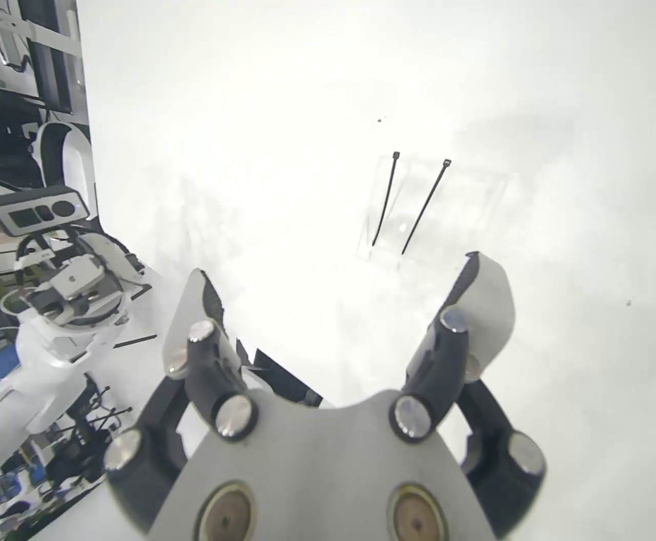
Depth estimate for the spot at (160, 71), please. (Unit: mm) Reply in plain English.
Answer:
It's 318 millimetres away.
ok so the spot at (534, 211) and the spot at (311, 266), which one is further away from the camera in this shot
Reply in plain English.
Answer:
the spot at (311, 266)
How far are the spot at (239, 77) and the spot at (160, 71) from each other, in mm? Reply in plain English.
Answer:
Approximately 153 millimetres.
